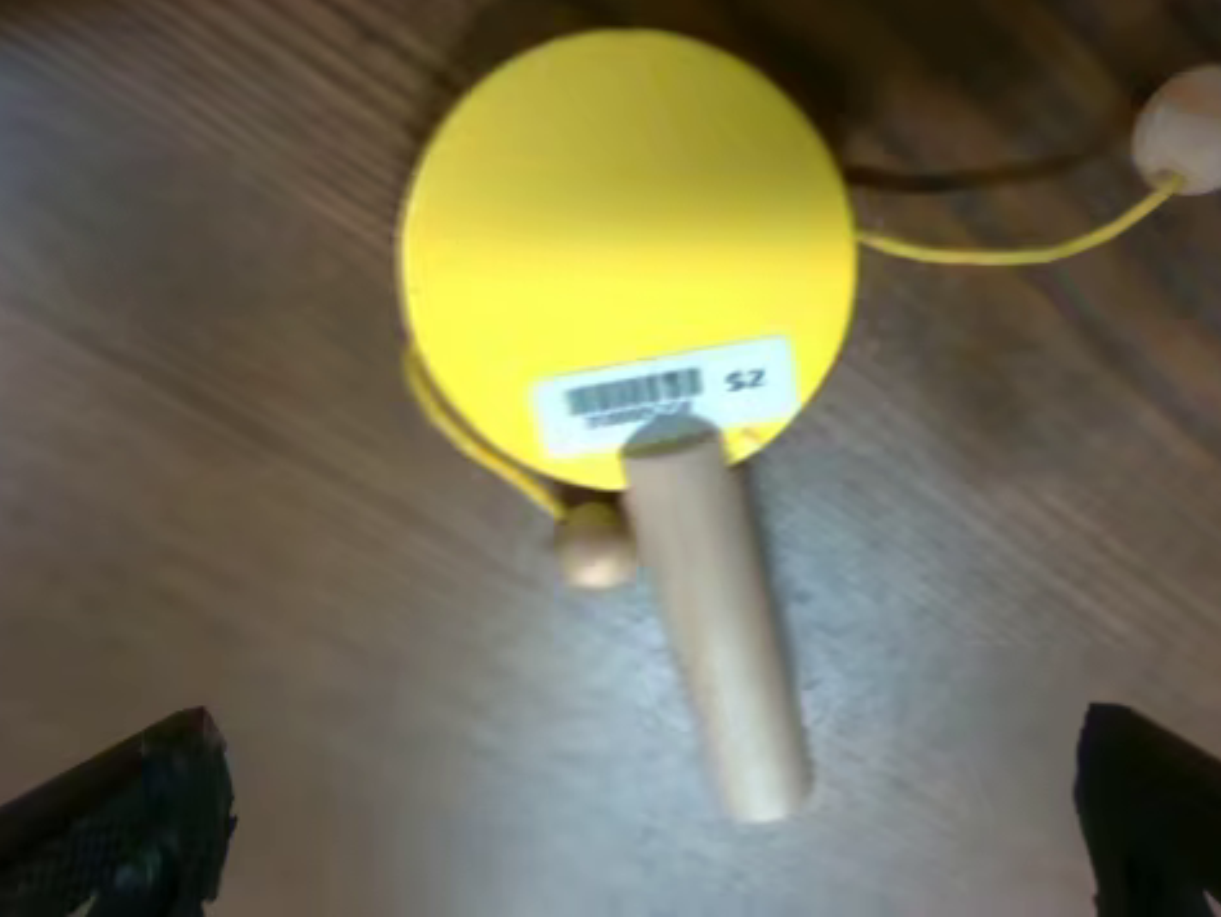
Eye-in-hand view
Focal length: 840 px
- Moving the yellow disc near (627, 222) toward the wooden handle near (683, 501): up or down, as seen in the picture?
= down
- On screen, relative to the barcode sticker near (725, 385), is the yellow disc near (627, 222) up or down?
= up
